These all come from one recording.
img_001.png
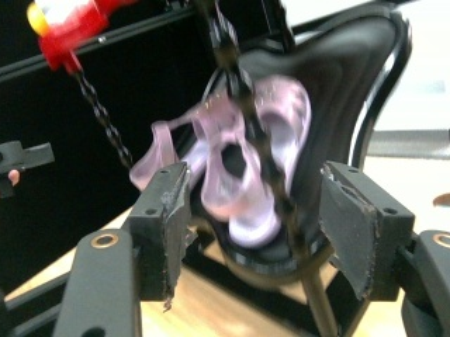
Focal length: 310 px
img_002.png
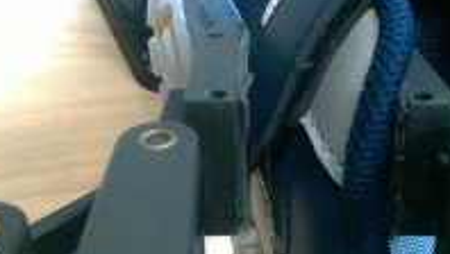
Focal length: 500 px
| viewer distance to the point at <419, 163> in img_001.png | 434 millimeters |
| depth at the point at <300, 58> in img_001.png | 365 millimeters |
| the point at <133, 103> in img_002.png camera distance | 286 millimeters |
